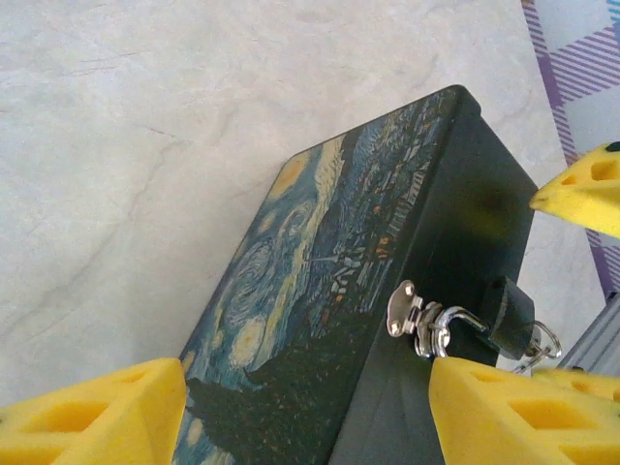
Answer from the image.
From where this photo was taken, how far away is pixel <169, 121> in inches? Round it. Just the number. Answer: 11
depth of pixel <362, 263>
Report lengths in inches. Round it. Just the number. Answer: 7
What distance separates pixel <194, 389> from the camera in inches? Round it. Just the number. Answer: 9
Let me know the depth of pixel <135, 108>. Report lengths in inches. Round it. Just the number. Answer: 11
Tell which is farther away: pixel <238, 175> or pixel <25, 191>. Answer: pixel <238, 175>
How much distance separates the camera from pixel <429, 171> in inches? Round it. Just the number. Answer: 7
